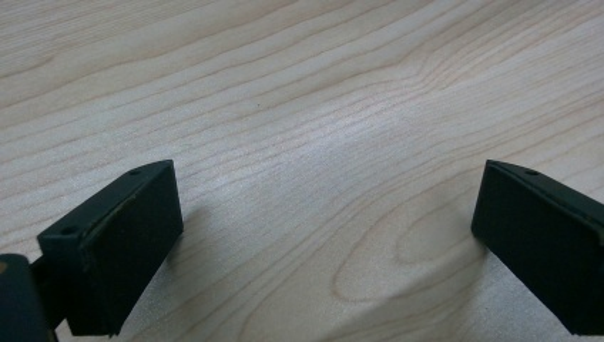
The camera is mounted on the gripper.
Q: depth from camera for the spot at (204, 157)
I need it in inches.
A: 5.8 inches.
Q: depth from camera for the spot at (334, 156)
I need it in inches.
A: 5.9 inches.
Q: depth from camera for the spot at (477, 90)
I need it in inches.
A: 6.5 inches.
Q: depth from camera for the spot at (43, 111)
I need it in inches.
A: 6.1 inches.
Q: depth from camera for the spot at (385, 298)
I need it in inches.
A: 4.9 inches.
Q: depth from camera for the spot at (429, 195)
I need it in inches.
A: 5.6 inches.
